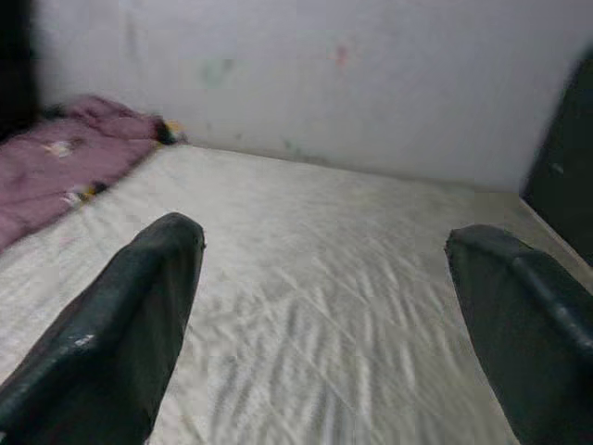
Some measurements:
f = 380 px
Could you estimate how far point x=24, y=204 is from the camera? 87.7 cm
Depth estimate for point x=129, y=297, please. 6.3 cm
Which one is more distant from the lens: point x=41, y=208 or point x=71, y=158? point x=71, y=158
